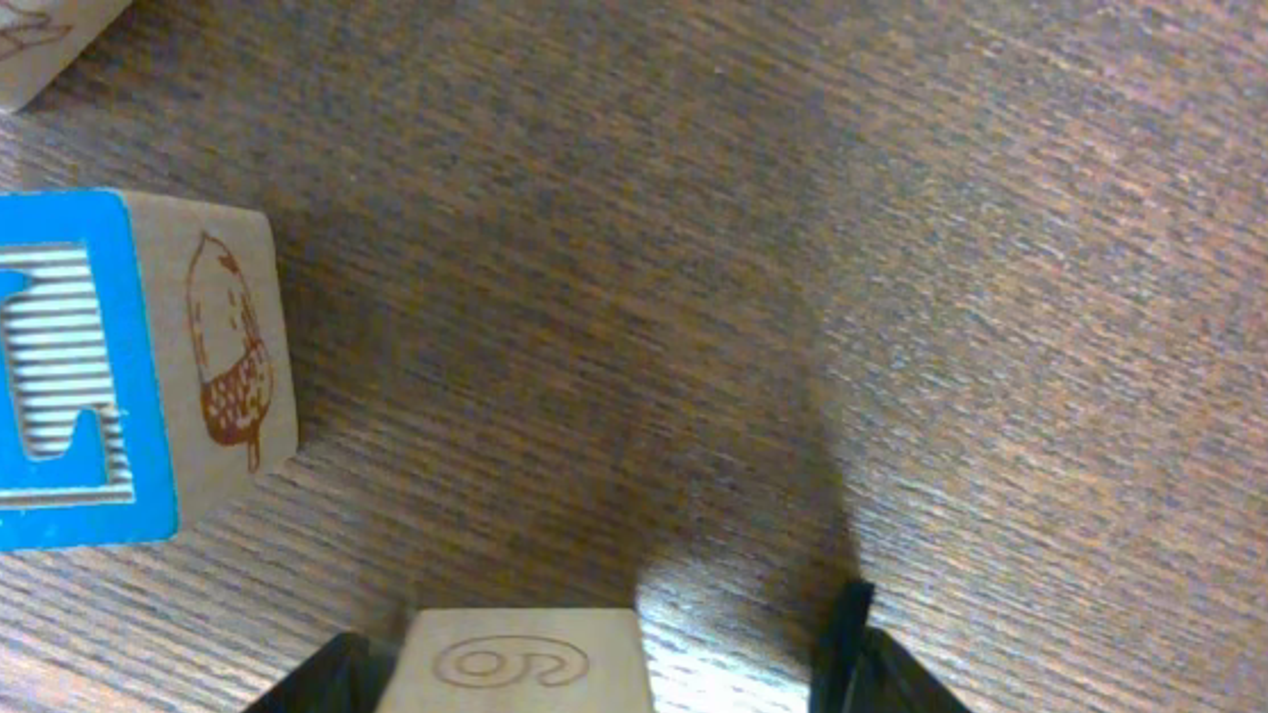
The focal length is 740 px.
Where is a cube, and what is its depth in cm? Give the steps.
Position in the image: (71, 402)
Edge pixels: (52, 195), (73, 542)
Apparent span = √((73 - 52)² + (542 - 195)²) = 348 px
Actual span ≈ 2.9 cm
Depth = focal length × actual span / apparent span = 740 × 2.9 / 348 = 6.2 cm
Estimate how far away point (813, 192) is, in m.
0.09
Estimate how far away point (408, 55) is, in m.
0.09
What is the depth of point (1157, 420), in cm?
9.5
